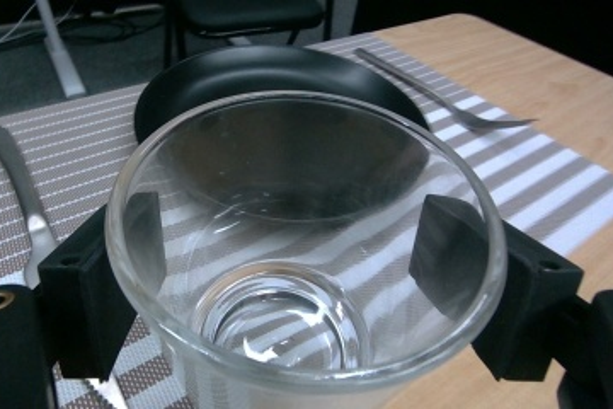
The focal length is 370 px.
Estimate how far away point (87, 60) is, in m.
1.605
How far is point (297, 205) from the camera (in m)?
0.131
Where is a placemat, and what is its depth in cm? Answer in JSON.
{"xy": [550, 188], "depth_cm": 27.4}
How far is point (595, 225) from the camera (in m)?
0.252
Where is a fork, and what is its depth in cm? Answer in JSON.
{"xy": [475, 123], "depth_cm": 32.3}
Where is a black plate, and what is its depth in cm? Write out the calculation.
Position in the image: (230, 72)
Endpoints: (140, 95), (392, 83)
Span in pixels = √((392 − 140)² + (95 − 83)²) = 252 px
Actual span ≈ 20.1 cm
Distance from the camera = focal length × actual span ÷ span in pixels = 370 × 20.1 ÷ 252 = 29.5 cm
